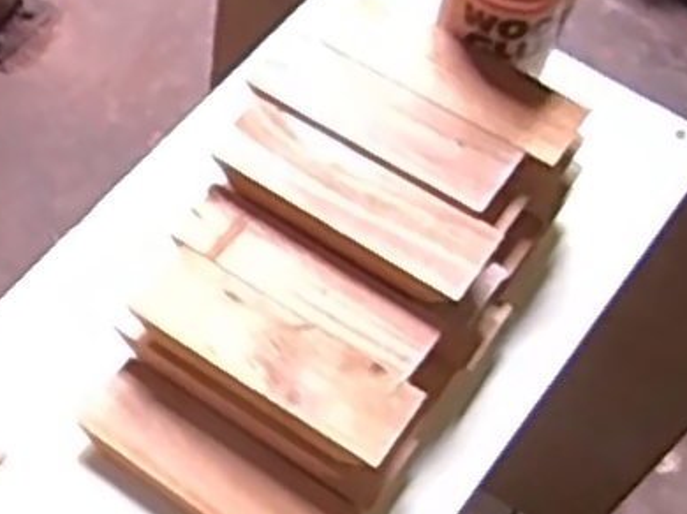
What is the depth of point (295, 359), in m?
0.552
